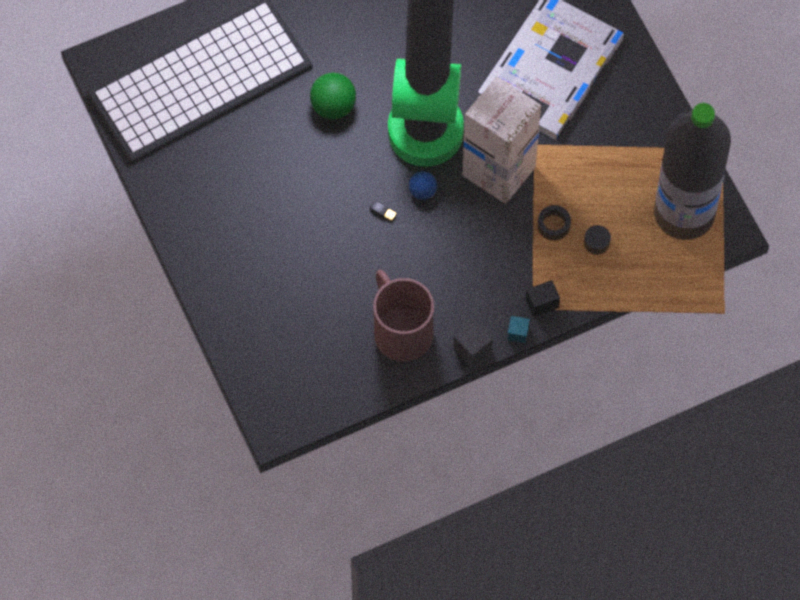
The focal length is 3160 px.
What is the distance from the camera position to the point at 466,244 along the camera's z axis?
176.34 inches

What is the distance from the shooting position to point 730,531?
4.294 m

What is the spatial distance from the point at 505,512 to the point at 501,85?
2.622 ft

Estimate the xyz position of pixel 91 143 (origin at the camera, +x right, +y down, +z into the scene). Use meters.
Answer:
(-0.524, -0.266, 5.380)

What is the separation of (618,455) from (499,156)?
2.360 ft

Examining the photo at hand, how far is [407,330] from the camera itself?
4422 mm

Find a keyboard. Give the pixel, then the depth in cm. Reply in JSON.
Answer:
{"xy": [199, 80], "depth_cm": 456.5}

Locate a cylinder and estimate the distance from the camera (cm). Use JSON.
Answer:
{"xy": [597, 239], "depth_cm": 445.9}

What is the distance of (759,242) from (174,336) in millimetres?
1171

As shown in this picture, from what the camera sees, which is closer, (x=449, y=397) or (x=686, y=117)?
(x=686, y=117)

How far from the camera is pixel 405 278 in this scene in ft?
14.269

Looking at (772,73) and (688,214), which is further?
(772,73)

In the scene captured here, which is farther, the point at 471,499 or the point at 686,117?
the point at 471,499

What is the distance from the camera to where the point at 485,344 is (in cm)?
437.6

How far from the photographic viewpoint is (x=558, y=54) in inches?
180.19

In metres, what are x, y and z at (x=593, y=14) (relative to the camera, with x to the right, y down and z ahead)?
(0.283, -0.417, 4.626)

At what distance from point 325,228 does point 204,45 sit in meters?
0.336

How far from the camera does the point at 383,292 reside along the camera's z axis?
14.293 ft

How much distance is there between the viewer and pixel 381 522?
5.107 metres
